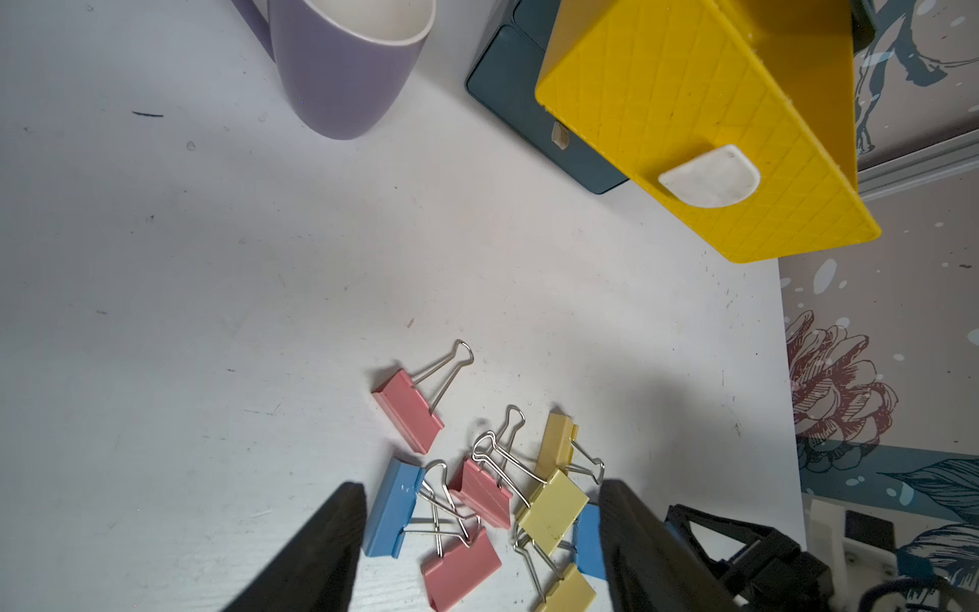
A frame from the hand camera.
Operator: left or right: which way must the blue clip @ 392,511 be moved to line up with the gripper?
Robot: right
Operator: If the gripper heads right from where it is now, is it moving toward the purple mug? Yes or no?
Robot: No.
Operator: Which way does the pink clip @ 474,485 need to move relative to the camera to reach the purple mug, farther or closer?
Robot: closer
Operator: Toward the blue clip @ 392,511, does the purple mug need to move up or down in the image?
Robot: down
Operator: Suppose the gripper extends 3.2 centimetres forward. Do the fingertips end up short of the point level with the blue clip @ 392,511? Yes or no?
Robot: Yes.
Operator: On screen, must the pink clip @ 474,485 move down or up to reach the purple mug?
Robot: up
